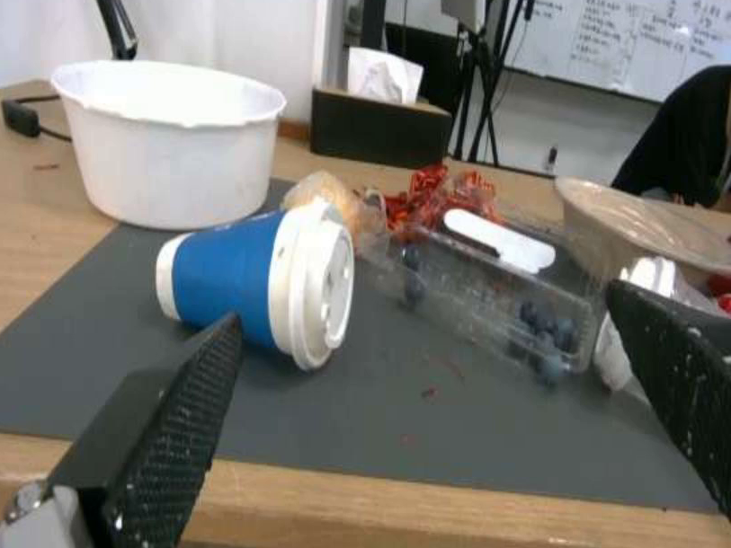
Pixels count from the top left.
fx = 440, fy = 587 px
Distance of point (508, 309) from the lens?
38.7 centimetres

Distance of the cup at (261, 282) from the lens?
26.7 centimetres

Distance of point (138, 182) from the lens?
41.0 centimetres

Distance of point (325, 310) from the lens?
27.3 centimetres

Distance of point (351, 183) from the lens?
63.3 centimetres

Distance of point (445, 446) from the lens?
27.3 centimetres

